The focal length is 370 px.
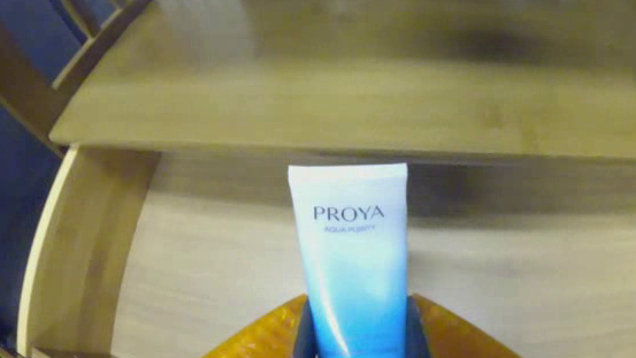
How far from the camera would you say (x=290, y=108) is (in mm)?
196

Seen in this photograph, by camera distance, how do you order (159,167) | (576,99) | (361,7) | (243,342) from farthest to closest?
(159,167) → (361,7) → (576,99) → (243,342)

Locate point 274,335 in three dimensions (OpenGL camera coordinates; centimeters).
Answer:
(-1.6, -6.0, -11.4)

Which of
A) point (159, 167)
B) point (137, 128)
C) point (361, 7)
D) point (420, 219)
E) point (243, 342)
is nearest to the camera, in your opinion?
point (243, 342)

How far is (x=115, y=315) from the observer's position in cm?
26.8

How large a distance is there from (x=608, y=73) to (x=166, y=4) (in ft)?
1.237

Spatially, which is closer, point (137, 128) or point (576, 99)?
point (576, 99)

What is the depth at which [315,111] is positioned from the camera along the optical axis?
192 millimetres

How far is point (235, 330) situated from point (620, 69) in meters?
0.347

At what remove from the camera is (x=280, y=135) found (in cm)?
18.8

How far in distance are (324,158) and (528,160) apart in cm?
10.2

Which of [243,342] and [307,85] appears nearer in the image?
[243,342]

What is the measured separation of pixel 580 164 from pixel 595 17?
0.556 feet

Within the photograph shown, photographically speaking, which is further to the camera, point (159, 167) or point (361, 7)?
point (159, 167)

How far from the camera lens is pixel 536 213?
0.838 ft

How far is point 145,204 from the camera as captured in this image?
0.322 metres

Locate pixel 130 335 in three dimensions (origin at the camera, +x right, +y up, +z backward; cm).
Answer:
(-16.4, -15.3, -25.8)

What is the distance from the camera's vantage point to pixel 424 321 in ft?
0.382

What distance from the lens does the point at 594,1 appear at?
216mm

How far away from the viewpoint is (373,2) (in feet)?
0.790

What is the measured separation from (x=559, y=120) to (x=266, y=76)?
17.0cm

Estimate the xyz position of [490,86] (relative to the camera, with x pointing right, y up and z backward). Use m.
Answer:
(0.094, 0.058, -0.182)

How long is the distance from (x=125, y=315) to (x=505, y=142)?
32.2cm
